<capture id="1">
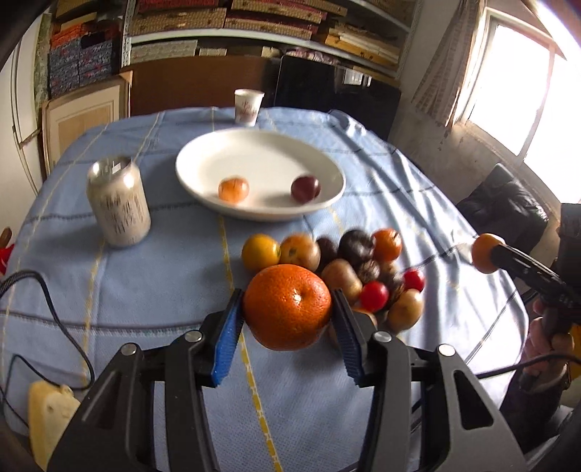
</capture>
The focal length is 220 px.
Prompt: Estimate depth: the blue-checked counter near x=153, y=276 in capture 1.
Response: 0.20 meters

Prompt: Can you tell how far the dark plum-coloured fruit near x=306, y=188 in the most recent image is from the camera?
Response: 0.29 meters

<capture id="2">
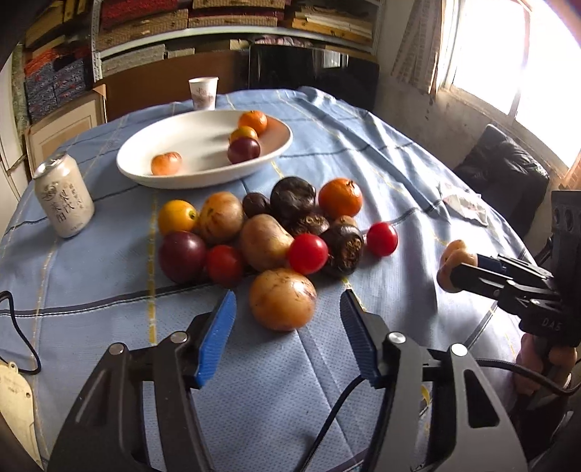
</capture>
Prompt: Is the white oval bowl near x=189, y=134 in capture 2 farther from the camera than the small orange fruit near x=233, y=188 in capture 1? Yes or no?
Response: yes

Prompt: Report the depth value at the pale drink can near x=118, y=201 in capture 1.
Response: 0.17 meters

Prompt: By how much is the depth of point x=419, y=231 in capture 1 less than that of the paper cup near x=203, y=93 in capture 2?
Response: 0.07 meters

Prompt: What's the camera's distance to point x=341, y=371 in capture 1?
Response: 0.17 meters

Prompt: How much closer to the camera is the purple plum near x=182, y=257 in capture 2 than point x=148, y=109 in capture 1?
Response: 0.78 meters

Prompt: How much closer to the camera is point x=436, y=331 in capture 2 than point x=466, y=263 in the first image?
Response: 0.18 meters

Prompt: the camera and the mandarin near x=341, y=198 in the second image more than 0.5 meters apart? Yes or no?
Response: no

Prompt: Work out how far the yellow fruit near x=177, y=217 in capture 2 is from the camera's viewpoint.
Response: 0.17 meters

